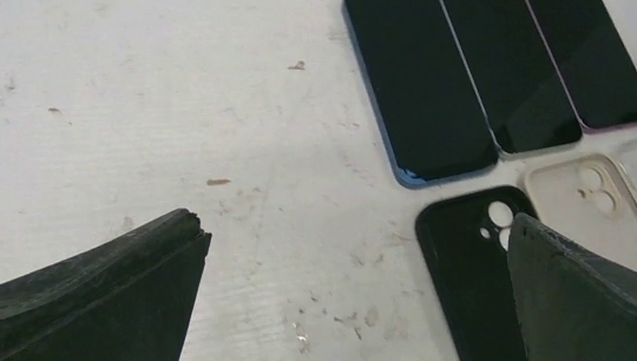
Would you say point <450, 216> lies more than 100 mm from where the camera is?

yes

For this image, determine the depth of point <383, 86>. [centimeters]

32.2 cm

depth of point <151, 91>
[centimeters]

30.6 cm

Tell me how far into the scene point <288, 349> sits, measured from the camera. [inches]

10.4 in

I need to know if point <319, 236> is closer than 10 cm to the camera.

no

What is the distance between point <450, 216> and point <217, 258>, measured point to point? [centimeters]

13.4 cm

